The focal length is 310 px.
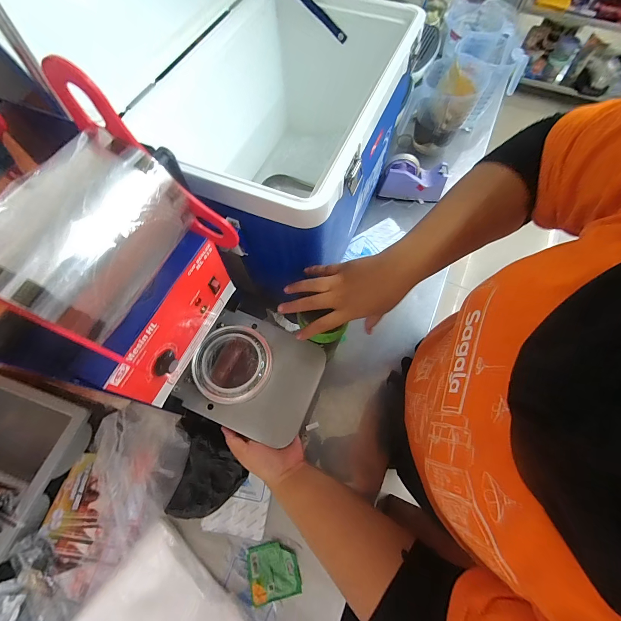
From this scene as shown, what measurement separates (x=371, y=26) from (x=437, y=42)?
608 millimetres

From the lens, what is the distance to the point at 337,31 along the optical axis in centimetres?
58.5

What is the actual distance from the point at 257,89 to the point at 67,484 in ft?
2.89

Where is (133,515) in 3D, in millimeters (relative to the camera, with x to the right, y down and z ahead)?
(-287, 334, 499)

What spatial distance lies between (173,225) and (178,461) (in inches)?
16.35

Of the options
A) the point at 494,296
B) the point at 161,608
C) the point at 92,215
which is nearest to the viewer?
the point at 92,215

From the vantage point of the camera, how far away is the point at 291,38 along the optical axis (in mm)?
605

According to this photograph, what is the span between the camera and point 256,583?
479mm

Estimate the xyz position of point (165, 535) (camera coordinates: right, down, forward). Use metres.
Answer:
(-0.235, 0.365, 0.498)

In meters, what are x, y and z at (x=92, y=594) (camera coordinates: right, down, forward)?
(-0.332, 0.432, 0.466)

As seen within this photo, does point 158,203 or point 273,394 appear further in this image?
point 273,394

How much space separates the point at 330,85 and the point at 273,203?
0.49 metres

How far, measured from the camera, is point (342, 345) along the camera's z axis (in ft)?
2.22

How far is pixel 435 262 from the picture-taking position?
38.2 centimetres

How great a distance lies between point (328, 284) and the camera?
424 mm

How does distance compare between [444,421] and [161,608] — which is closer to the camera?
[444,421]

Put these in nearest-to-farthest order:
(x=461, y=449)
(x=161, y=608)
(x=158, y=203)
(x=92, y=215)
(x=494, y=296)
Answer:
(x=92, y=215)
(x=158, y=203)
(x=461, y=449)
(x=494, y=296)
(x=161, y=608)

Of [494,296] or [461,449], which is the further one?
[494,296]

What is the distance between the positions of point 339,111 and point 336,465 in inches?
40.83

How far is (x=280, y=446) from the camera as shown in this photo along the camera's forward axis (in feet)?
1.48

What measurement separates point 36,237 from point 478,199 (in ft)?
1.33

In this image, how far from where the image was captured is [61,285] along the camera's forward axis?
0.618ft

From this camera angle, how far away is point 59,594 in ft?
1.57
